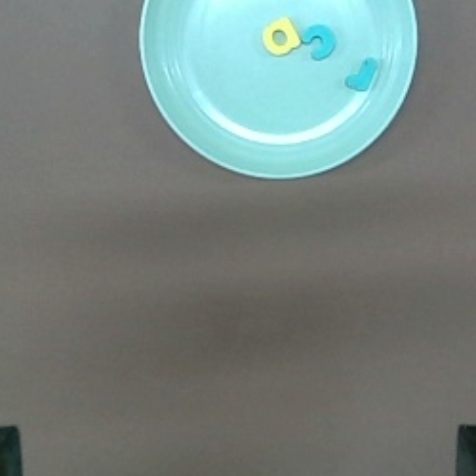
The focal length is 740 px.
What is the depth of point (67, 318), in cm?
58.5
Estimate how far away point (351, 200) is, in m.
0.573
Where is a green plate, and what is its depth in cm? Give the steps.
Position in the image: (227, 105)
Endpoints: (138, 39), (417, 39)
Apparent size = 417 - 138 = 279 px
Real size ≈ 19.9 cm
Depth = focal length × real size / apparent size = 740 × 19.9 / 279 = 52.8 cm
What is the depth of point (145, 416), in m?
0.600
